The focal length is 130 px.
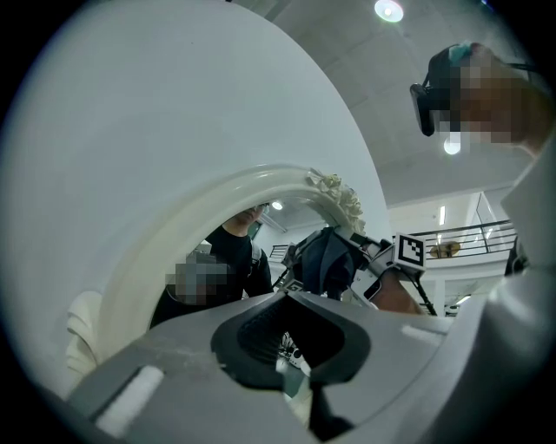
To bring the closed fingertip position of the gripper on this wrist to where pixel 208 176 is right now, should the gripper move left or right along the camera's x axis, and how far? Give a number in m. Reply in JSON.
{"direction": "left", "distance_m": 0.088}

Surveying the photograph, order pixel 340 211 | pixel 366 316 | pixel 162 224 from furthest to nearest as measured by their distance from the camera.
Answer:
pixel 340 211
pixel 162 224
pixel 366 316

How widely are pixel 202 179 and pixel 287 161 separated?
0.141m

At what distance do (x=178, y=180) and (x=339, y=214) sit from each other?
12.87 inches

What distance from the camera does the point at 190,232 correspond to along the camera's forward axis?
10.8 centimetres

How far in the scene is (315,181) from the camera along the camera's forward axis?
0.780ft

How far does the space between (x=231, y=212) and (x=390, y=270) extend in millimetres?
258

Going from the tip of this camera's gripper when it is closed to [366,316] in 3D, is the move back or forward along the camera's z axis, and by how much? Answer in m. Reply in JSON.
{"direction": "back", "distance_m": 0.057}

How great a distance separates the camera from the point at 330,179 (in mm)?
257

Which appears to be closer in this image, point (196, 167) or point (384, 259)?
point (196, 167)

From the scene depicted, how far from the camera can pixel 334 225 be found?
0.357 meters

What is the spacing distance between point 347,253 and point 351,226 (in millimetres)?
113

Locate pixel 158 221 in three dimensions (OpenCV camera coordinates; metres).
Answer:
(-0.111, -0.002, 0.094)

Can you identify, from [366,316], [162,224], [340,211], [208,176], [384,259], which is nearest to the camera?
[366,316]

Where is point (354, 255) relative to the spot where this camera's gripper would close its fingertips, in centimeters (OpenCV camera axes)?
(14.0, 1.0, 13.2)

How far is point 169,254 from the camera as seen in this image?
0.312 feet

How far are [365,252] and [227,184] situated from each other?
25.4 cm

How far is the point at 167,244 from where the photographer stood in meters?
0.094

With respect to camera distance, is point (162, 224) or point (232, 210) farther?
point (232, 210)

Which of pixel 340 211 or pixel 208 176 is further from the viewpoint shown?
pixel 340 211

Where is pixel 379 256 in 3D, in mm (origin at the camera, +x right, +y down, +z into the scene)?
(166, 54, 188)

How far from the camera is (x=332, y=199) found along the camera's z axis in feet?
0.917

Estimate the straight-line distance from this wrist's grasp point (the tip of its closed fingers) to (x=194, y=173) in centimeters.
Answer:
15.0

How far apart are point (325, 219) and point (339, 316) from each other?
12.49 inches

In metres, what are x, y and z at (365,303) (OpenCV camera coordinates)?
(0.148, 0.140, 0.185)

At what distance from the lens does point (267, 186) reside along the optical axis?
0.171m

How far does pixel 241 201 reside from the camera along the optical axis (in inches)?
5.73
